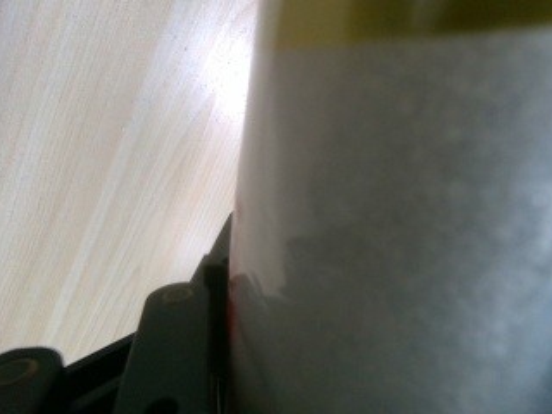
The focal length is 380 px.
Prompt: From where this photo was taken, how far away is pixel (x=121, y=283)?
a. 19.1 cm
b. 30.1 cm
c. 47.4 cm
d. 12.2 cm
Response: b. 30.1 cm

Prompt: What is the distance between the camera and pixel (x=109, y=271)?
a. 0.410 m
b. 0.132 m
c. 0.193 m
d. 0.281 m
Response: d. 0.281 m

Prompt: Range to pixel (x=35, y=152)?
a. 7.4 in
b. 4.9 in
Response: a. 7.4 in

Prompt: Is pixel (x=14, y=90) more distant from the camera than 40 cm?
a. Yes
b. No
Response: b. No

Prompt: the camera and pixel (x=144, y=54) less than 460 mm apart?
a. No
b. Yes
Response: b. Yes

